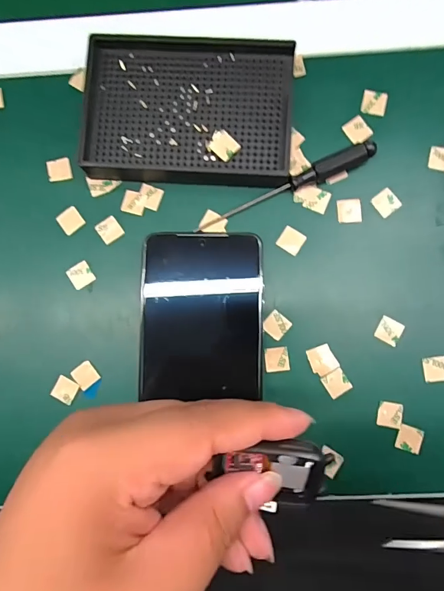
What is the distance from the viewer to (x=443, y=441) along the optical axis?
0.257 meters

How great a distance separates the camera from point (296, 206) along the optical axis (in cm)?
27.3

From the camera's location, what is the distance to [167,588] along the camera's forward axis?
0.128 meters

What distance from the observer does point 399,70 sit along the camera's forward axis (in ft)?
0.907

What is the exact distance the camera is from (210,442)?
0.137m

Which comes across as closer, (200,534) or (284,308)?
(200,534)

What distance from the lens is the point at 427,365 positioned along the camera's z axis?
0.261m

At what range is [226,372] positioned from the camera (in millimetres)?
254

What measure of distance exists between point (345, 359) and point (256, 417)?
0.136m

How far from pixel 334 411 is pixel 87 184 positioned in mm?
228

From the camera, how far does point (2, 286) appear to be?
277mm

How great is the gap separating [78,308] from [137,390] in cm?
7.1

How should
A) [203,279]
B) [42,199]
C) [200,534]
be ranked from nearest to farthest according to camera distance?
[200,534] → [203,279] → [42,199]

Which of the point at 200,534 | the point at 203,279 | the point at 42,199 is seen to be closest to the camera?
the point at 200,534

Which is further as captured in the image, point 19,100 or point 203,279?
point 19,100

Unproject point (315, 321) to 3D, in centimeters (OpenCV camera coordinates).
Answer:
(6.2, 1.7, 26.6)

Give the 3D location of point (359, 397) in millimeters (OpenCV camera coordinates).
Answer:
(90, 67, 261)

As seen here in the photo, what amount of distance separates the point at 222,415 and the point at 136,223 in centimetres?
17.3

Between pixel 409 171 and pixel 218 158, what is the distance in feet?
0.426

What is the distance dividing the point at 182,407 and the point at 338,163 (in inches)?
7.72

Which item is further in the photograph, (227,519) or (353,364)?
(353,364)

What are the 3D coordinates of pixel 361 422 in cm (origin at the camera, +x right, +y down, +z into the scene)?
(9.1, 8.2, 26.0)

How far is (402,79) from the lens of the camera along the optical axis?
27.5 centimetres
